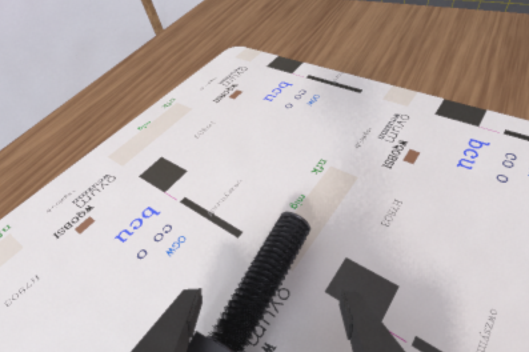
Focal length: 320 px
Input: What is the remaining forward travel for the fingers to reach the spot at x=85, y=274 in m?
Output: ~0.047 m
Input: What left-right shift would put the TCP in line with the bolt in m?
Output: 0.012 m to the left
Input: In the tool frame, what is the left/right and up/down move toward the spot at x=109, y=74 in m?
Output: 0.179 m to the left, then 0.083 m up
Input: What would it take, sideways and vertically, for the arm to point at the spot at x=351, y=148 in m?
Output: 0.057 m to the right, then 0.039 m up
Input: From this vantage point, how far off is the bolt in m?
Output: ~0.150 m
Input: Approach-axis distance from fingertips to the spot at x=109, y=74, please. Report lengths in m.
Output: ~0.255 m
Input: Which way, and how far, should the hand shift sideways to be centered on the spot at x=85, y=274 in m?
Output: 0.115 m to the left
